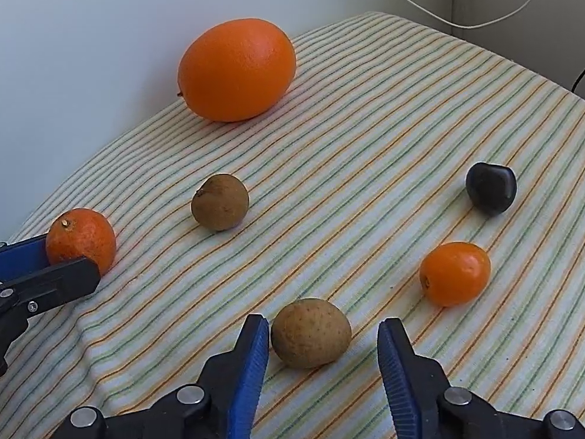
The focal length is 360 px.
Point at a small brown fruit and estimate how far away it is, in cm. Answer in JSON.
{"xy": [220, 205], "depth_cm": 15.8}
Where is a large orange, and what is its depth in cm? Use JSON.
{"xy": [233, 74], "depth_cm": 18.8}
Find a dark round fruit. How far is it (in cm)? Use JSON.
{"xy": [491, 183], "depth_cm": 14.7}
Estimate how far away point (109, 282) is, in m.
0.16
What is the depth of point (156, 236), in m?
0.17
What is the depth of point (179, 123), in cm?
23.4
